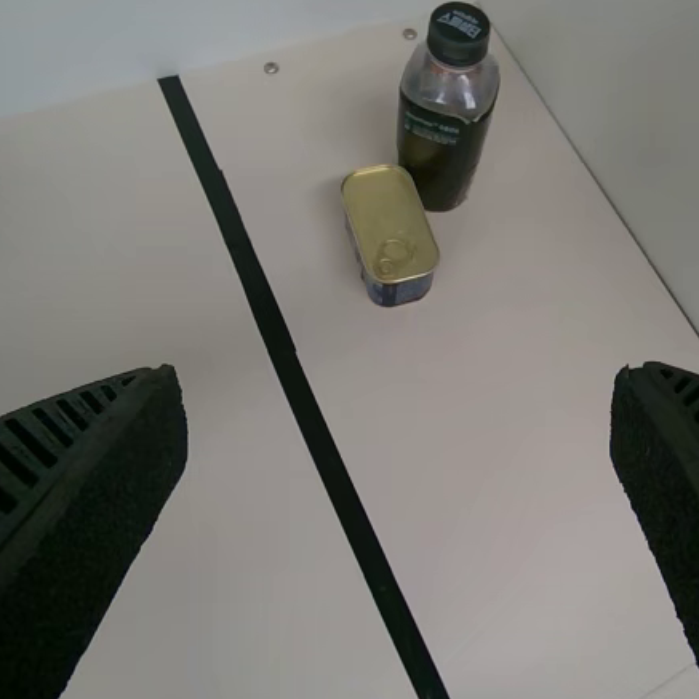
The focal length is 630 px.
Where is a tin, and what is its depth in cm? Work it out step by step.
Position in the image: (391, 234)
Endpoints: (372, 167), (411, 301)
Size in the image = √((411 - 372)² + (301 - 167)²) = 140 px
Real size ≈ 10.7 cm
Depth = focal length × real size / size in the image = 630 × 10.7 / 140 = 48.1 cm
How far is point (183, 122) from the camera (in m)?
0.54
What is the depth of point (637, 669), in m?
0.41
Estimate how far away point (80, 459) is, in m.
0.09
